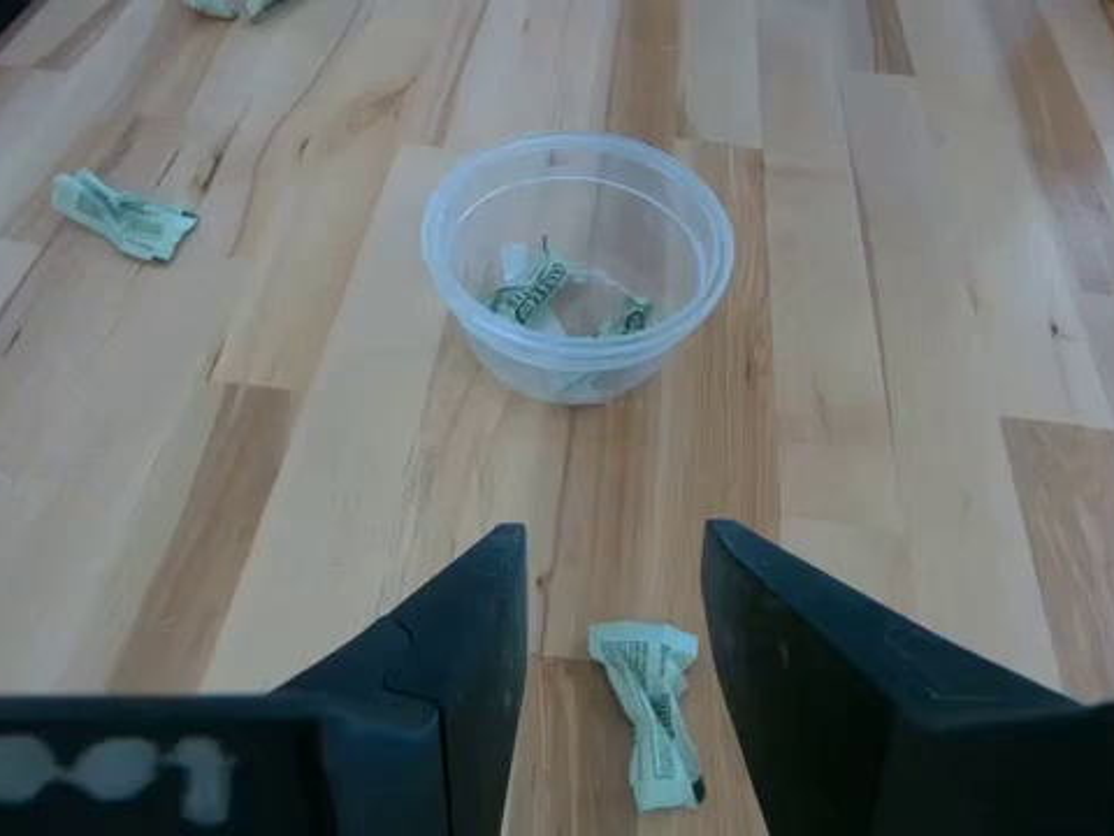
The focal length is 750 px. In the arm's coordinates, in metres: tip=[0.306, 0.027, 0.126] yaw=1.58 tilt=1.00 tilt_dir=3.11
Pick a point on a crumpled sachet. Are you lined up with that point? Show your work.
Crumpled sachet: at (648, 714)
Going straight down, the gripper lands at: (566, 769)
Error right in the image ~ 0.024 m
Error up in the image ~ 0.014 m
Image right, in the arm's axes = (cos(yaw), sin(yaw)) = (cos(1.58), sin(1.58)) = (-0.009, 1.000)
Image up, in the arm's axes = (-sin(yaw), cos(yaw)) = (-1.000, -0.009)
Move = error right * image right + error up * image up = 0.024 * (-0.009, 1.000) + 0.014 * (-1.000, -0.009) = (-0.014, 0.024) m
Target = tip + move = (0.306, 0.027) + (-0.014, 0.024) = (0.292, 0.051) m
Length of the move = sqrt((-0.014)**2 + 0.024**2) = 0.028 m
Lined up (within 0.02 m)? 0.028 >= 0.02, so no
